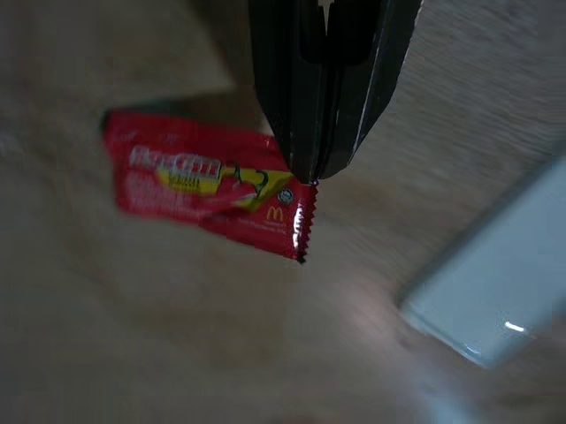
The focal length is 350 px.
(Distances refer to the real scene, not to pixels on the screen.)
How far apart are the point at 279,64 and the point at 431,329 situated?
0.194 meters

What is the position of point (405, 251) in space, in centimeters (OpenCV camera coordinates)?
(6.8, 1.9, 19.6)

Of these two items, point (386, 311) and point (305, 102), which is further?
point (386, 311)

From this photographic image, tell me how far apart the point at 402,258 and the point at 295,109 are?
14.8cm

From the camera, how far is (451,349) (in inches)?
9.00

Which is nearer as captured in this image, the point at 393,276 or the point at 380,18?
the point at 380,18

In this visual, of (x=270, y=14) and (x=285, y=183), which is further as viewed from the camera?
(x=285, y=183)

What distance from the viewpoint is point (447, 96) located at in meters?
0.143

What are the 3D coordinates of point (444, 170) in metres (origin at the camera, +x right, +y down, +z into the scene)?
(0.078, -0.022, 0.169)

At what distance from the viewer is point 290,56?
67mm

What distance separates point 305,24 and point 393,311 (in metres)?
0.193

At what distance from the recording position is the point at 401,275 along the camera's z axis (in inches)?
8.11

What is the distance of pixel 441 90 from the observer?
0.462ft

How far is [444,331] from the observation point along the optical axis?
8.42 inches

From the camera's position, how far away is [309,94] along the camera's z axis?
73 millimetres

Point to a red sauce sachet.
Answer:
(195,189)

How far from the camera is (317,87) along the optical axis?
7.1 cm
